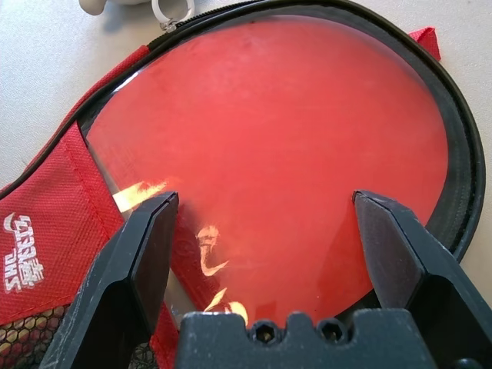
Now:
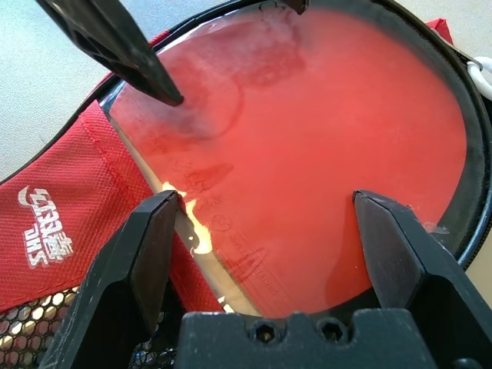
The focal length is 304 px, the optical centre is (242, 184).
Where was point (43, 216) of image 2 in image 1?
[22, 241]
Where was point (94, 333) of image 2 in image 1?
on the gripper
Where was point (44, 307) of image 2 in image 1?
[17, 330]
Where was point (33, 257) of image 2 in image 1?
[9, 282]
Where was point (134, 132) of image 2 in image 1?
[115, 161]
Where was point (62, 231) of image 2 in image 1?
[36, 257]
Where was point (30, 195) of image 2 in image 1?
[14, 221]
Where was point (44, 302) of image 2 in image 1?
[17, 325]
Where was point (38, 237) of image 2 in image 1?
[15, 262]
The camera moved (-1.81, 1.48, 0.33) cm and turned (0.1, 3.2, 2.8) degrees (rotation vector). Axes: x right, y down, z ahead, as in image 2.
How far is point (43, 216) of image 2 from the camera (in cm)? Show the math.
In image 1: (22, 241)
Lens distortion: small
With the camera's turn undone = (22, 241) rotated by (-0.1, -3.2, -2.8) degrees = (-2, 256)
Shift in x = -2 - 43 = -45 px
Pixels from centre = -2 - 242 = -244 px
Depth = (focal length · move right - pixels from centre · move ahead) / shift = (304 · (-1.81) - (-244) · 0.33) / (-45) = (-550.24 - (-80.52)) / (-45) = -469.72 / (-45) = 10.4 cm
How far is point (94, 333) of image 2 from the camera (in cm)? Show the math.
In image 1: it moves with the camera, so can't triangulate
Estimated depth ≈ 6.3 cm
